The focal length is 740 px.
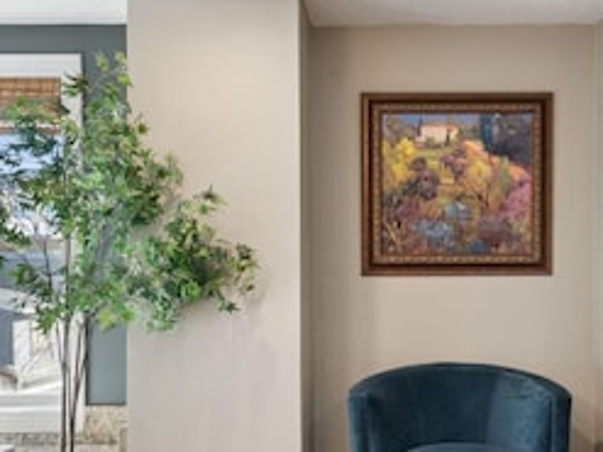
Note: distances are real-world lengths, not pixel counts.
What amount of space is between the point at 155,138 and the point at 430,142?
1172mm

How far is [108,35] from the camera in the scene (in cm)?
346

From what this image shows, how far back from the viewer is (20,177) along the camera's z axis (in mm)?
2741

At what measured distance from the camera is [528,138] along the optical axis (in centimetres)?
322

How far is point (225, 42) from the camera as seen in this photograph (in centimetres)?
291

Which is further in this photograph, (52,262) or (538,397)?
(52,262)

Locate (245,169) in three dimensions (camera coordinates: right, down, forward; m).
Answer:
(-0.19, -0.20, 2.86)

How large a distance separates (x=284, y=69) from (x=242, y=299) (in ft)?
2.87

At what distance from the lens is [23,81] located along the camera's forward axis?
350cm

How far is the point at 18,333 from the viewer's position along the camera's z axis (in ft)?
11.5

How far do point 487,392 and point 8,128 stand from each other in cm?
238

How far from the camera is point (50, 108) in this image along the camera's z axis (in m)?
2.80

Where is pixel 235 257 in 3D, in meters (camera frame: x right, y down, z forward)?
(-0.23, 0.13, 2.81)

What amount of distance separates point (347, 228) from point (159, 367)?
102 cm

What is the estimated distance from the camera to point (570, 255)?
315 cm

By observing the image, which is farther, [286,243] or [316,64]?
[316,64]

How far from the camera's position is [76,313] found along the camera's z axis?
9.04ft

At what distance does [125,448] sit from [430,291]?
4.62ft

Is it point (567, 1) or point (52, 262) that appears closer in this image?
point (567, 1)

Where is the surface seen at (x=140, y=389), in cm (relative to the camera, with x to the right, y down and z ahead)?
(-59, 62, 285)

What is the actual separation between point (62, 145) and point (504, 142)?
179cm
